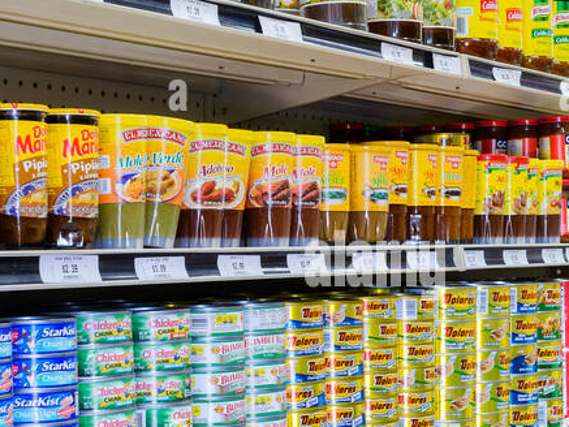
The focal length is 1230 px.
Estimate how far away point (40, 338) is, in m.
1.68
